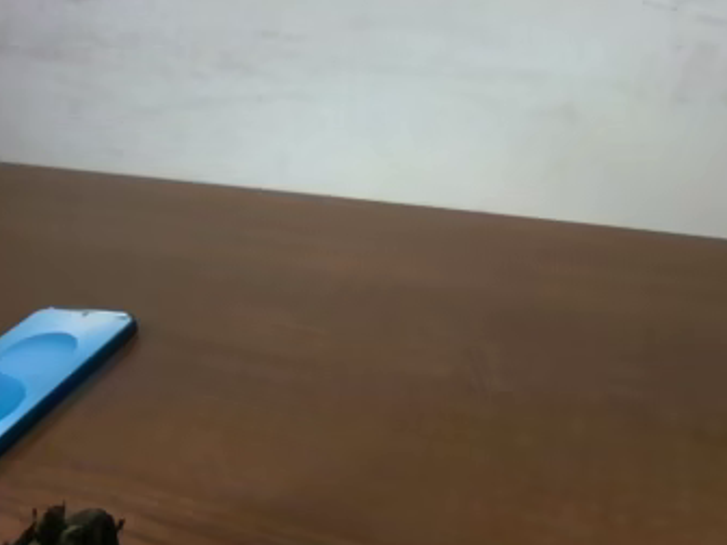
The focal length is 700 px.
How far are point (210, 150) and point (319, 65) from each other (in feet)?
0.49

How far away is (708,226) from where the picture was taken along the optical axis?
0.57 meters

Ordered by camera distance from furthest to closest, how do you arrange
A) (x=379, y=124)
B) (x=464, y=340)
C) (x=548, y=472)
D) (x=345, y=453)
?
(x=379, y=124), (x=464, y=340), (x=345, y=453), (x=548, y=472)

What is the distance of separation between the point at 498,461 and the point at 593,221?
0.32m

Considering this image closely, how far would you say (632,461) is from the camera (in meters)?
0.34

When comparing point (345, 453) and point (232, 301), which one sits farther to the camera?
point (232, 301)

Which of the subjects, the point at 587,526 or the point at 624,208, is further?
the point at 624,208

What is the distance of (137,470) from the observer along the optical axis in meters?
0.36

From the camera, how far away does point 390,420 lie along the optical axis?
38.3cm

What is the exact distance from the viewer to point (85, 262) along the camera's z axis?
58.5 centimetres

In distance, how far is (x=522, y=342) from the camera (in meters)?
0.44

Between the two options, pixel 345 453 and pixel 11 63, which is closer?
pixel 345 453

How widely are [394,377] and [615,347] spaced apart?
0.14 metres

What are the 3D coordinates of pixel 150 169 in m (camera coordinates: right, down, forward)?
(-0.212, -0.104, 0.756)

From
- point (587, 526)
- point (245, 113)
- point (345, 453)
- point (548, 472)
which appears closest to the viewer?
point (587, 526)

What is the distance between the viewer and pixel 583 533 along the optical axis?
0.30 m

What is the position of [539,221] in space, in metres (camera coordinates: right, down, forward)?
(0.158, -0.045, 0.612)

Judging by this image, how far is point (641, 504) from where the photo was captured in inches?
12.33

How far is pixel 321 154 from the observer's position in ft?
2.22

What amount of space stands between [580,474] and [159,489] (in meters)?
0.20

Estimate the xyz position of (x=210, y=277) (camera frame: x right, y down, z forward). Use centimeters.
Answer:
(-11.2, 0.5, 55.0)

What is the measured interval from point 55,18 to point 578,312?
0.57 m

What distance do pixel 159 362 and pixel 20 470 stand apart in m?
0.10
